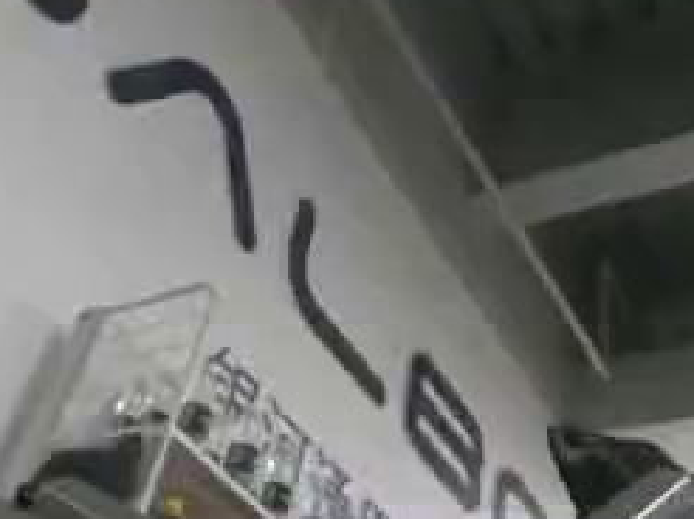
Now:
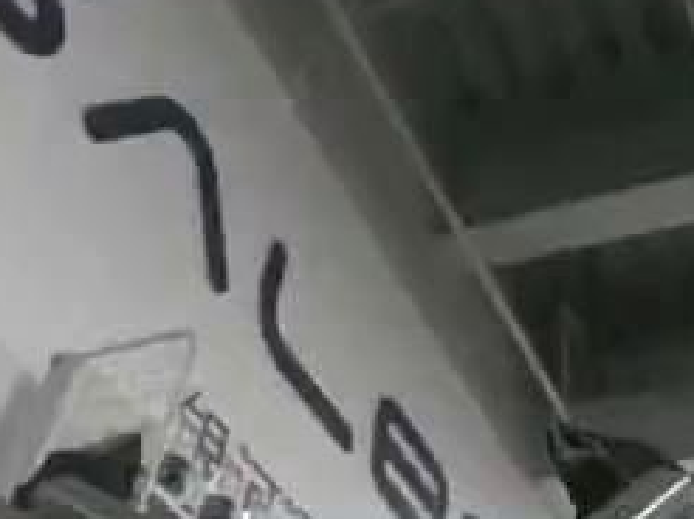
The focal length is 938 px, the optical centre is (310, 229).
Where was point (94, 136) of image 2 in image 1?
[119, 101]
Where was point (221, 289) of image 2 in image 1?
[249, 247]
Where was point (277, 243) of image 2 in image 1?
[306, 203]
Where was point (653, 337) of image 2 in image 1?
[692, 292]
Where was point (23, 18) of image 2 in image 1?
out of view
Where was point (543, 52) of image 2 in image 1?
[573, 4]
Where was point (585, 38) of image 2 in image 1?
out of view
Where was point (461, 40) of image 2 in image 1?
out of view
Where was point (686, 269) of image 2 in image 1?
out of view
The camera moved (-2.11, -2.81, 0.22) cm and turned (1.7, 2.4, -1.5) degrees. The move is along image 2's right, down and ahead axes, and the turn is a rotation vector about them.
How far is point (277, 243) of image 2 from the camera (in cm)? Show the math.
Same point in image 1: (306, 203)
Lens distortion: small
Corrected for the turn = (306, 203) rotated by (-1.7, -2.4, 1.5) degrees = (267, 230)
Shift in y = 230 − 243 = -13 px
Pixels from centre = 230 − 229 = 1 px
Depth = (focal length × move down − pixels from centre × move ahead) ÷ shift = (938 × (-2.81) − 1 × 0.22) ÷ (-13) = (-2635.78 − 0.22) ÷ (-13) = -2636 ÷ (-13) = 202.8 cm
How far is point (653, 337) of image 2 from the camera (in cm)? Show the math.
Same point in image 1: (692, 292)
Lens distortion: small
Corrected for the turn = (692, 292) rotated by (-1.7, -2.4, 1.5) degrees = (646, 328)
Shift in y = 328 − 337 = -9 px, too small to triangulate
Depth by eye ≈ 313.8 cm
